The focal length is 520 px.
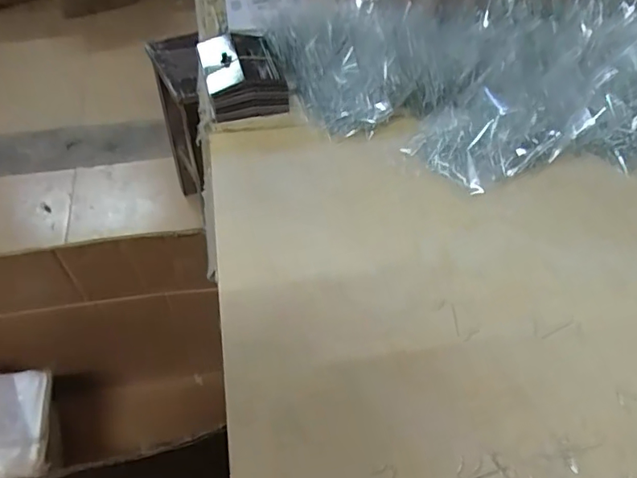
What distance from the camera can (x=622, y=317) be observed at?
39.4cm

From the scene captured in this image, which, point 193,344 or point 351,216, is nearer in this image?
point 351,216

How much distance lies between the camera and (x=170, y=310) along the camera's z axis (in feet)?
3.01

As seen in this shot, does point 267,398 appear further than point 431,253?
No

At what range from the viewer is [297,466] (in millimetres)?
316

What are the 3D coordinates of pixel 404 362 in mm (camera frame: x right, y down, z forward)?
(60, 85, 366)

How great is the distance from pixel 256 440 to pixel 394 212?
21.9 cm

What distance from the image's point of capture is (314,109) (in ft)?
1.79

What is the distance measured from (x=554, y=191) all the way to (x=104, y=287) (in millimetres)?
684

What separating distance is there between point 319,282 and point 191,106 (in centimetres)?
77.2

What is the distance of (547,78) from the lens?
20.71 inches

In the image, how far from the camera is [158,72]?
1.07m

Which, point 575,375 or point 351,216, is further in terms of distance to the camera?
point 351,216

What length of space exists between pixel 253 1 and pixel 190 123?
0.52 metres

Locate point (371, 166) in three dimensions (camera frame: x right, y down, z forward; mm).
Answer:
(49, -68, 494)

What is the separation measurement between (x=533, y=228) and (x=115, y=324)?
28.71 inches

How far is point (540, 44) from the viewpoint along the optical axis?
554 millimetres

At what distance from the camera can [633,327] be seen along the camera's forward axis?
38.9 cm

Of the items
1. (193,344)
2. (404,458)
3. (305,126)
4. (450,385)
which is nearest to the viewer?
(404,458)

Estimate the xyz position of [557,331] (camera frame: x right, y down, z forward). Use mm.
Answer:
(172, 66, 386)

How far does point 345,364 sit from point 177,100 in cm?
87.6

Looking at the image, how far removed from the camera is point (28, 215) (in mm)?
1445

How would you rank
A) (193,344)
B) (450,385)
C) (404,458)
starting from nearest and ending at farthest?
(404,458)
(450,385)
(193,344)
